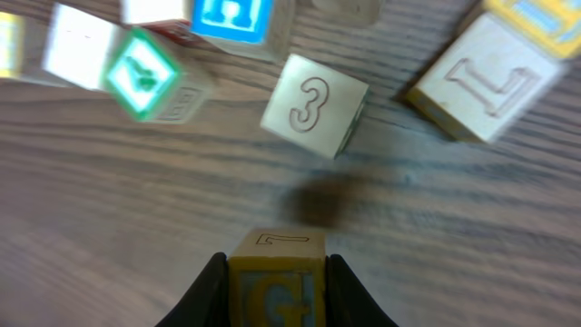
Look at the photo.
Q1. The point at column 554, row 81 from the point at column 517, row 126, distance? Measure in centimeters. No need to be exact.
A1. 2

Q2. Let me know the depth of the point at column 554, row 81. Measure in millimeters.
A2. 113

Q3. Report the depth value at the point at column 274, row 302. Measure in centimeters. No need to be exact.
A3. 8

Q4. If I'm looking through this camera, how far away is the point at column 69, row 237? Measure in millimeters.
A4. 179

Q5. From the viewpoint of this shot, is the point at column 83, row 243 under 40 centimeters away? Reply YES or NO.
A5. YES

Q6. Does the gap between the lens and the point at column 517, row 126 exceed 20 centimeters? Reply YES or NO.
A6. NO

